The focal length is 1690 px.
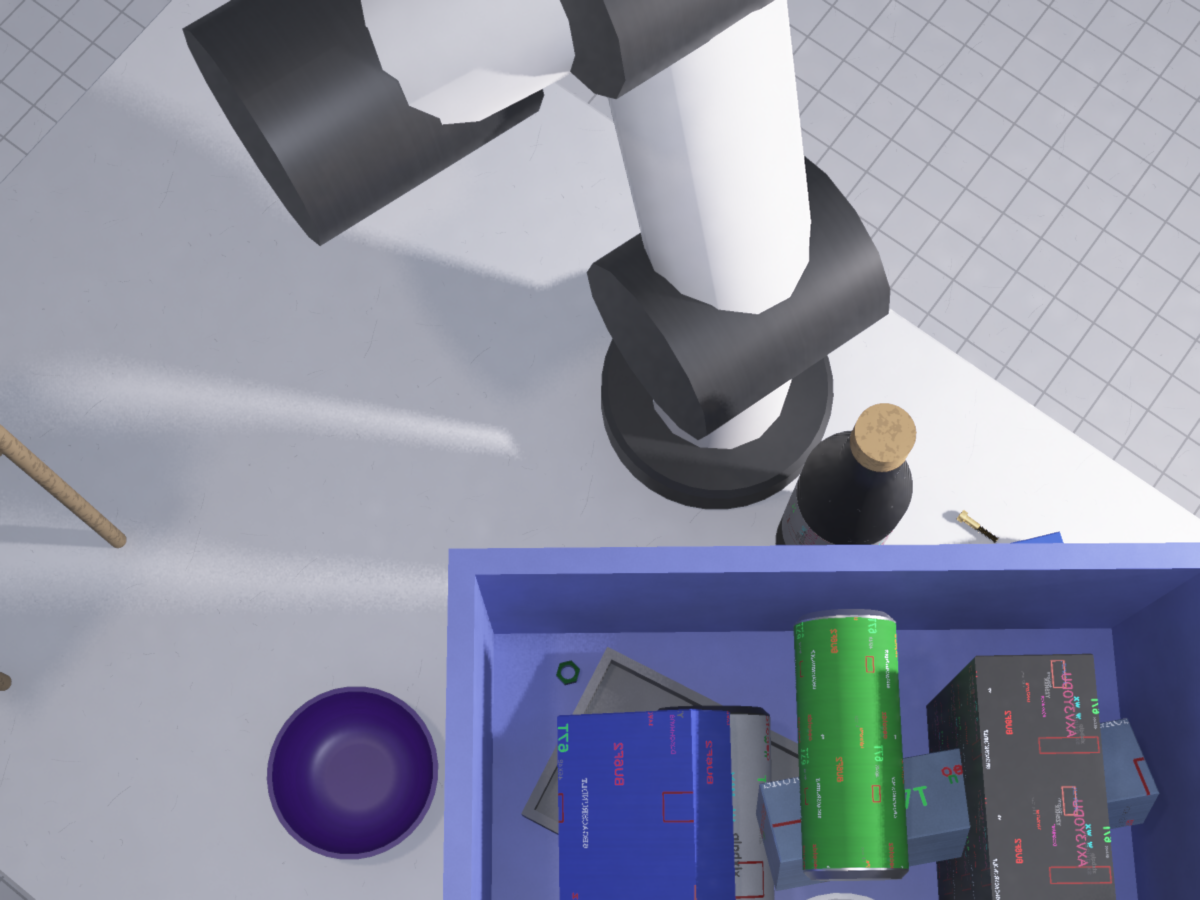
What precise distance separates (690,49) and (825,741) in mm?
362

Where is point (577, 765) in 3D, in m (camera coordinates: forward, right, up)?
(0.905, -0.012, -0.169)

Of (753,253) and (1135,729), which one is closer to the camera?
(753,253)

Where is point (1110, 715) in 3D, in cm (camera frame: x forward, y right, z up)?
(100.8, 30.4, -15.8)

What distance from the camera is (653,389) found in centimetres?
91.5

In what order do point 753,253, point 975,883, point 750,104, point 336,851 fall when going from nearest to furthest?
point 750,104 < point 753,253 < point 975,883 < point 336,851

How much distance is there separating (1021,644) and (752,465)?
195 mm

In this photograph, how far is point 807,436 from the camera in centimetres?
102.3

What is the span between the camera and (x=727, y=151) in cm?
73.6

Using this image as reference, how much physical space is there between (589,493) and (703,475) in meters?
0.077

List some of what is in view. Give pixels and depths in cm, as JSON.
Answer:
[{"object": "bolt", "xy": [976, 525], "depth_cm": 103.7}, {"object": "nut", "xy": [562, 667], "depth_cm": 100.8}]

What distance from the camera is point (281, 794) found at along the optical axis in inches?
38.38

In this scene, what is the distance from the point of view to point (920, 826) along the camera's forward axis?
2.847 feet

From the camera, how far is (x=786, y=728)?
1.005 meters

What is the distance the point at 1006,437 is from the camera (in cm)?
106.0

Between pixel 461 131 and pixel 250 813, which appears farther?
pixel 250 813

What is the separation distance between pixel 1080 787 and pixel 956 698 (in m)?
0.095

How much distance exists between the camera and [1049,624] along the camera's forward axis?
100.9 cm
